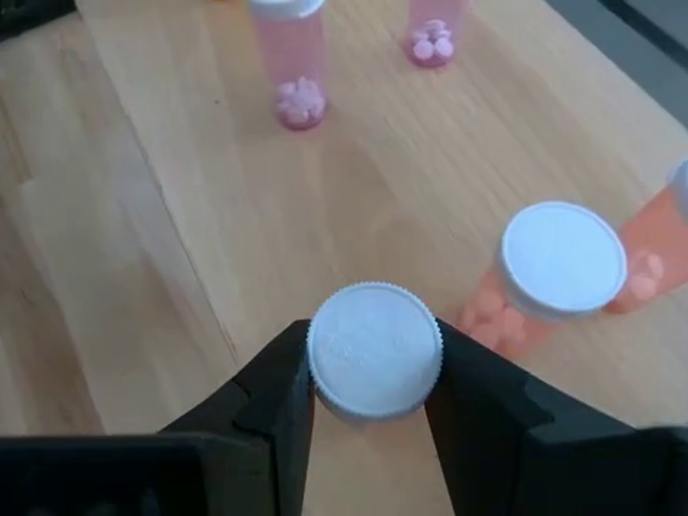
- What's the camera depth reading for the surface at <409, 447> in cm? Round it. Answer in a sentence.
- The distance between the lens and the surface at <409, 447> is 14 centimeters.
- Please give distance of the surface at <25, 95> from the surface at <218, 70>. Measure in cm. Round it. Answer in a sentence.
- The straight-line distance between the surface at <25, 95> and the surface at <218, 70> is 30 centimeters.
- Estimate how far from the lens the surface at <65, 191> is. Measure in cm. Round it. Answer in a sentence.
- Relative to the camera, the surface at <65, 191> sits at a depth of 36 centimeters.
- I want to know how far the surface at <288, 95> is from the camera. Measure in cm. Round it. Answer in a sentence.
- From where the picture was taken, the surface at <288, 95> is about 18 centimeters away.
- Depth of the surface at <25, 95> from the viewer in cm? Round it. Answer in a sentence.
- The camera sees the surface at <25, 95> at a depth of 40 centimeters.
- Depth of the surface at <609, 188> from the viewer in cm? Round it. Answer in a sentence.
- The surface at <609, 188> has a depth from the camera of 18 centimeters.
